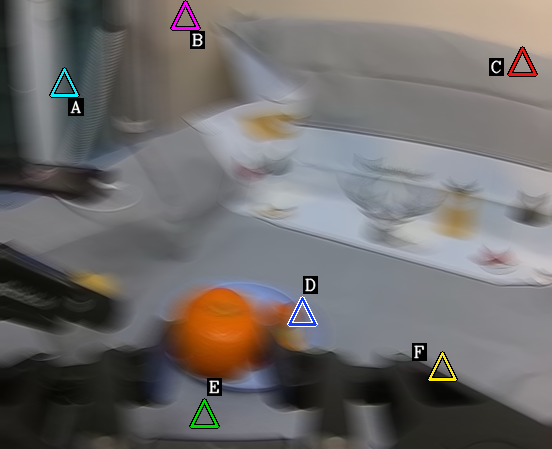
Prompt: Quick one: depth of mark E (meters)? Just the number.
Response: 0.384

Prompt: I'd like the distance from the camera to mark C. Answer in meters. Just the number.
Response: 0.658

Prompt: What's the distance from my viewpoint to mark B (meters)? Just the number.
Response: 1.089

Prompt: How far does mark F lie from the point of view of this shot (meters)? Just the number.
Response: 0.471

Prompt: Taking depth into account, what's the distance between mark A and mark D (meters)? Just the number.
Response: 0.975

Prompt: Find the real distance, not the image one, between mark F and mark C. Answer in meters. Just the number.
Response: 0.635

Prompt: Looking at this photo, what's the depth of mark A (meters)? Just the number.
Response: 0.995

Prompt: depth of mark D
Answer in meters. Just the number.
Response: 0.527

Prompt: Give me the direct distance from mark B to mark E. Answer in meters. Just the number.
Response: 1.134

